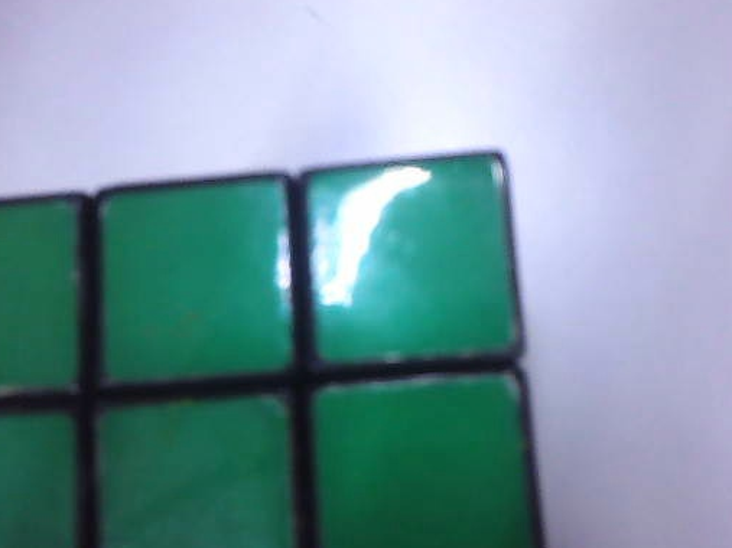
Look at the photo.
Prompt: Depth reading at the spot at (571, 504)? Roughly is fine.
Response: 11 centimetres

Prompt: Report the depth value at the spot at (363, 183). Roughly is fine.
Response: 6 centimetres

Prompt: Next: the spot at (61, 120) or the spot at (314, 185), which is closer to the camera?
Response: the spot at (314, 185)

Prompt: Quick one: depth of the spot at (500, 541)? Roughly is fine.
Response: 5 centimetres

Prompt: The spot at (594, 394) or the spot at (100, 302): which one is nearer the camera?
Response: the spot at (100, 302)

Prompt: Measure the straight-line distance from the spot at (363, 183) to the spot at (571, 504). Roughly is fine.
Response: 7 centimetres

